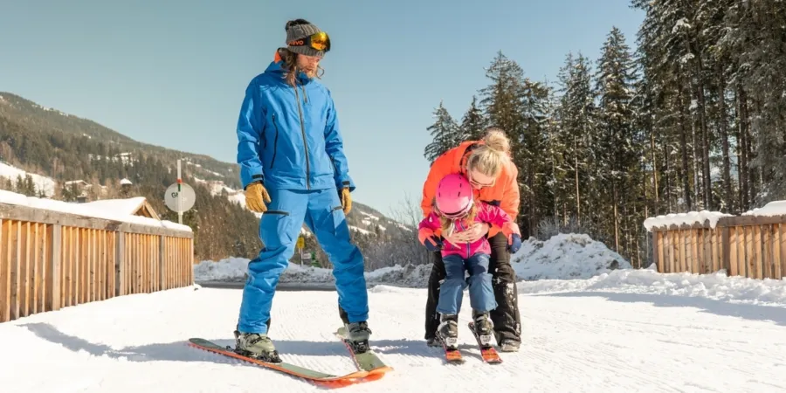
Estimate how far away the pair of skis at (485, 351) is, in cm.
310.9
